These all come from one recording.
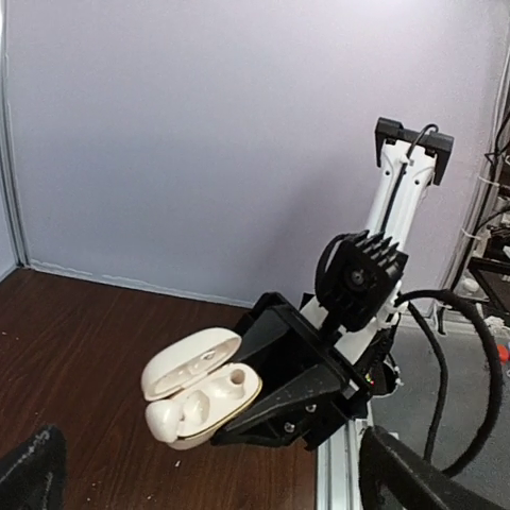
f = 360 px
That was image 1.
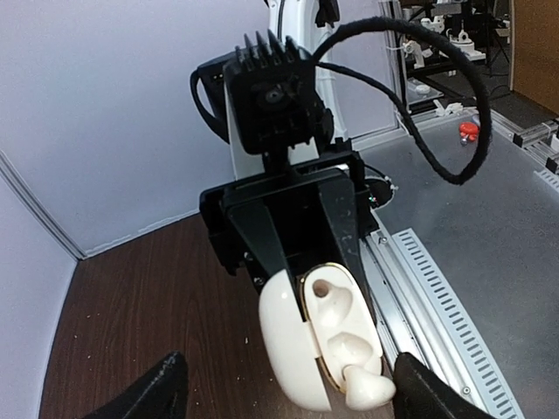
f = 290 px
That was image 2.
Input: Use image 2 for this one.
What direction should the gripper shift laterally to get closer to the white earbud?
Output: right
